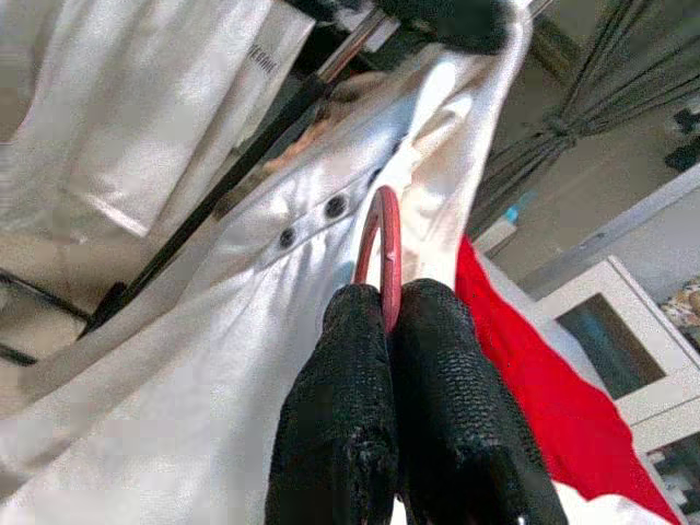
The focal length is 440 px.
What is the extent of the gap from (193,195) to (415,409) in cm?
78.9

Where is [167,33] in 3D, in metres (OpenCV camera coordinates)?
(-0.241, -0.297, 0.578)

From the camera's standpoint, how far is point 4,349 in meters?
0.81

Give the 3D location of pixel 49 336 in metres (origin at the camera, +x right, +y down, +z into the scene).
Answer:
(-0.609, 0.159, 0.888)

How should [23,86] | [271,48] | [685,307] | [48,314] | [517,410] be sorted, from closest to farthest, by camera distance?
1. [517,410]
2. [23,86]
3. [271,48]
4. [48,314]
5. [685,307]

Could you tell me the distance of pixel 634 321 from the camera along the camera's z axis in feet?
3.62

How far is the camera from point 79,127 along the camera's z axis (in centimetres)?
58.5

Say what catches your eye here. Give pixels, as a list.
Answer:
- thin red hanger (383, 246)

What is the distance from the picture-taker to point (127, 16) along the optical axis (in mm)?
538

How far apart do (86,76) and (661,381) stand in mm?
1310

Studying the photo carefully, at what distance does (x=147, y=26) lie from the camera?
22.01 inches

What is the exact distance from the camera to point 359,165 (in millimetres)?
209

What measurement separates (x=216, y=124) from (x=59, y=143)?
0.22 metres

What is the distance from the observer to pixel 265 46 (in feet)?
2.21

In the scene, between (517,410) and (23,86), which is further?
(23,86)

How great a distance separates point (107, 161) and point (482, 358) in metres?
0.73

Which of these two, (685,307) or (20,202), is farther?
(685,307)

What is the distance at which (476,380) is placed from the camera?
0.200 feet
